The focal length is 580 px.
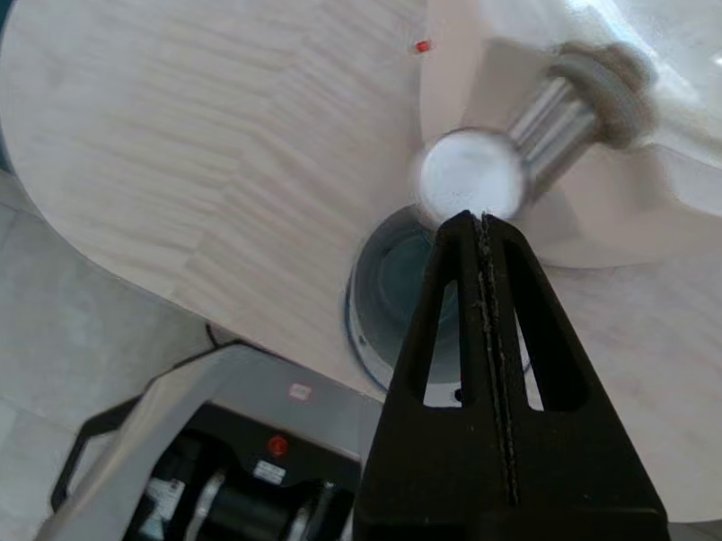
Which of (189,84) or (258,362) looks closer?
(189,84)

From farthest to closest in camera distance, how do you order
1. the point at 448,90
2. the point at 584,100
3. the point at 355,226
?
the point at 355,226 > the point at 448,90 > the point at 584,100

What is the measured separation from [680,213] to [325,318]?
0.26 meters

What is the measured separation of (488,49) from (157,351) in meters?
1.13

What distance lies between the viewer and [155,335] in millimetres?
1187

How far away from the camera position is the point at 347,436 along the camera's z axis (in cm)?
91.1

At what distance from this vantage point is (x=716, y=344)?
14.63 inches

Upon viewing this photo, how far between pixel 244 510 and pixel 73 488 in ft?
0.99

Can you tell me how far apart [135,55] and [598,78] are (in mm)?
349

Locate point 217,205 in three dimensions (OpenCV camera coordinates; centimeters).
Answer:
(-9.3, -4.3, 39.1)

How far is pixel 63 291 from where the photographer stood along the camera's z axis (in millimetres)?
1208

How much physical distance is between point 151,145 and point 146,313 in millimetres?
860

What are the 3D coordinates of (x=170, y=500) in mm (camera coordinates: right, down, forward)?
(-300, 363, 955)

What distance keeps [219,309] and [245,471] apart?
2.057 feet

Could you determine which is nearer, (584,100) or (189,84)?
(584,100)

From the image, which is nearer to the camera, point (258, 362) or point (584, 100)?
point (584, 100)

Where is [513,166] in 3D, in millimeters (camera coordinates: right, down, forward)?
(32, -22, 119)

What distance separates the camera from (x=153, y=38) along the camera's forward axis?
0.40 metres

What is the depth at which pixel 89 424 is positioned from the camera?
98.4 centimetres

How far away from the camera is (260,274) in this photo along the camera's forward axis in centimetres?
38.9

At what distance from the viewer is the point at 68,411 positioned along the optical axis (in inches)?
47.40

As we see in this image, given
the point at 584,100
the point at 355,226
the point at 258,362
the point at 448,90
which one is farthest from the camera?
the point at 258,362

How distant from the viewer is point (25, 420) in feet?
3.98
